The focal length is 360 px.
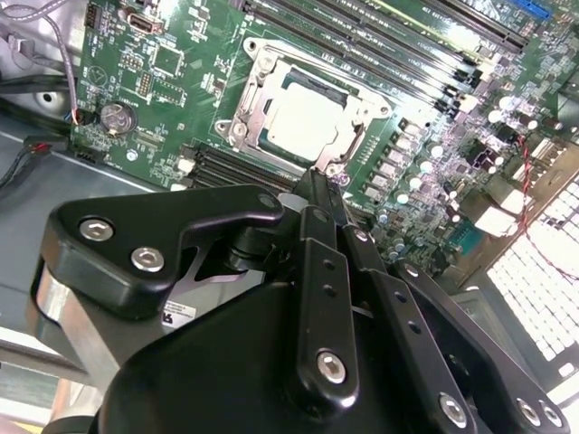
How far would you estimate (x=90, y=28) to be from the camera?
0.216 m

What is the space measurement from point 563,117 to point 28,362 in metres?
0.324

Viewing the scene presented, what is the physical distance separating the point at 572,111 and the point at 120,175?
31.2cm

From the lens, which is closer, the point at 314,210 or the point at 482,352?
the point at 482,352

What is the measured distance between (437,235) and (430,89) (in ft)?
0.383

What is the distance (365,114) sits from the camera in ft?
0.758

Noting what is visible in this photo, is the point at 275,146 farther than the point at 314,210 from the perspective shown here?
Yes

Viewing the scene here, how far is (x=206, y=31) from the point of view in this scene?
21.5 cm

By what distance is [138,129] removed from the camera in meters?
0.247

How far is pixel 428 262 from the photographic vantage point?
299 millimetres

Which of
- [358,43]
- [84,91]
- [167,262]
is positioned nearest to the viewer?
[167,262]

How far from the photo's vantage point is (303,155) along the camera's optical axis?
0.244 metres

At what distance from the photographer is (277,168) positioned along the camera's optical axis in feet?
0.850

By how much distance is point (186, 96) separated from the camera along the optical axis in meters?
0.235

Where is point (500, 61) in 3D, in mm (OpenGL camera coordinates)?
(131, 95, -218)

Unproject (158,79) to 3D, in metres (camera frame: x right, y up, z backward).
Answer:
(-0.084, 0.088, -0.230)

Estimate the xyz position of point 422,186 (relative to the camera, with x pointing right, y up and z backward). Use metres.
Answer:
(0.099, 0.021, -0.264)

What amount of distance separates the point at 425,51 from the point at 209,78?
5.32 inches

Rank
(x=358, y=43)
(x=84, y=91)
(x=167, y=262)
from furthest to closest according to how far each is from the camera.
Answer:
(x=84, y=91) > (x=358, y=43) > (x=167, y=262)

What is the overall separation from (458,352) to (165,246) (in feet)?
0.265

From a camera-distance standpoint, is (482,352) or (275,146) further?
(275,146)

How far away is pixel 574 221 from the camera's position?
21.1 cm

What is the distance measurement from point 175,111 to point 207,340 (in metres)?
0.206
